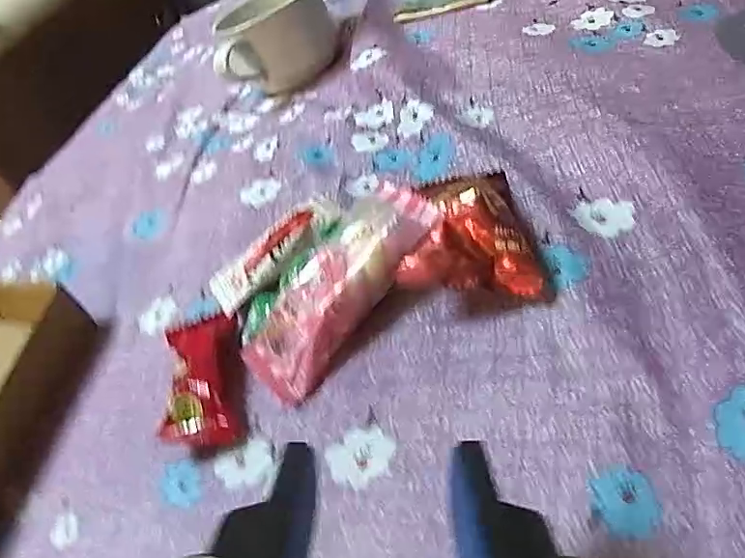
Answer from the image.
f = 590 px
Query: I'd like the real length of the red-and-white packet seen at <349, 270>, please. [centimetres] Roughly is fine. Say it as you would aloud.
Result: nine centimetres
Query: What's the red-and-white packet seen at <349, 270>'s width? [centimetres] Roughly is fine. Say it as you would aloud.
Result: three centimetres
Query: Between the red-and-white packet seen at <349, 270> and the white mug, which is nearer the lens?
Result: the red-and-white packet
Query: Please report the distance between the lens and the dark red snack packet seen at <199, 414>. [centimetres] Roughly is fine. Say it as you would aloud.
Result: twenty-two centimetres
